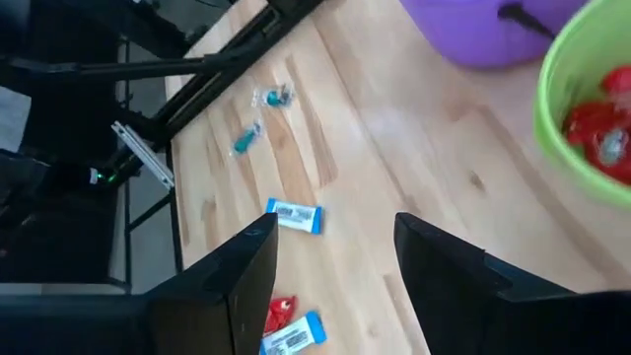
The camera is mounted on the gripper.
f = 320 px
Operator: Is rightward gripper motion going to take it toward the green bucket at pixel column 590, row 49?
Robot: yes
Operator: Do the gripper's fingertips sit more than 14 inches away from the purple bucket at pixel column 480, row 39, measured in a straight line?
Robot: no
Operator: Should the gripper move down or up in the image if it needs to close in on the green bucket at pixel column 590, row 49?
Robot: up
